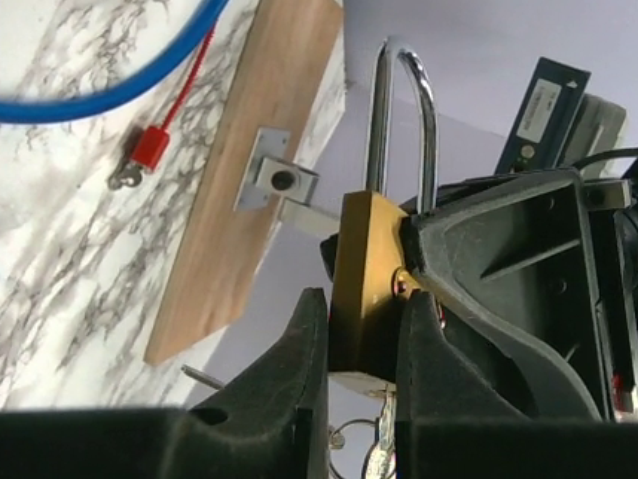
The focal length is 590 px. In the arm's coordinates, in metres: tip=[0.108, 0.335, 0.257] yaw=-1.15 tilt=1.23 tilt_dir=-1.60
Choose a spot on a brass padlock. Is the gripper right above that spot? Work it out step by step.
Brass padlock: at (372, 281)
Spot straight below the gripper: left of the picture
Error right in the picture ~ 0.003 m
Error up in the picture ~ 0.013 m
Picture right, in the arm's axes = (cos(yaw), sin(yaw)) = (cos(-1.15), sin(-1.15)) = (0.408, -0.913)
Picture up, in the arm's axes = (-sin(yaw), cos(yaw)) = (0.913, 0.408)
Move = error right * picture right + error up * picture up = 0.003 * (0.408, -0.913) + 0.013 * (0.913, 0.408) = (0.013, 0.003) m
New position = tip + move = (0.108, 0.335) + (0.013, 0.003) = (0.121, 0.338) m
Distance to move = sqrt(0.013**2 + 0.003**2) = 0.013 m
Lined up (within 0.02 m)? 0.013 < 0.02, so yes
